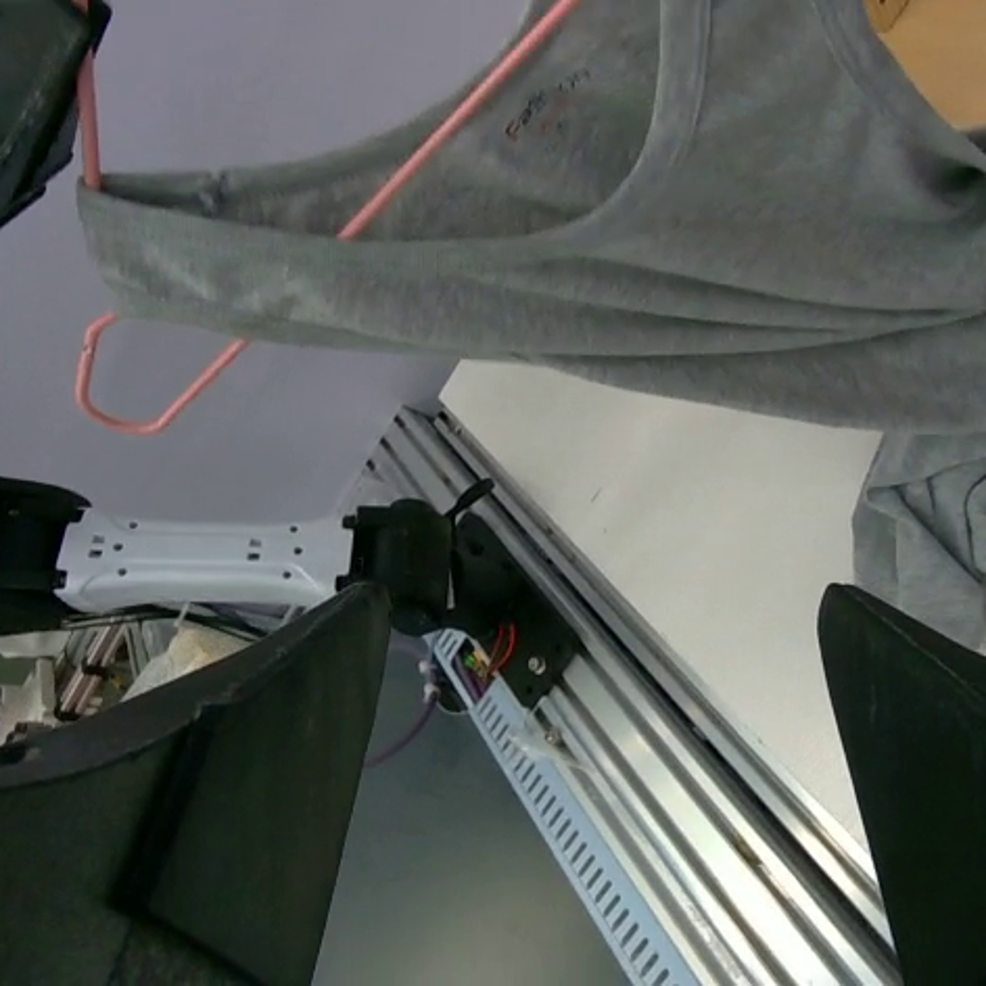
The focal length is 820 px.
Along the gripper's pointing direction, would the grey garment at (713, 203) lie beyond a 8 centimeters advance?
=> Yes.
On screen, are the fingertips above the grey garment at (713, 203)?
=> No.
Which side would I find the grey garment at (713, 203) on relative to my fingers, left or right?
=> Right.
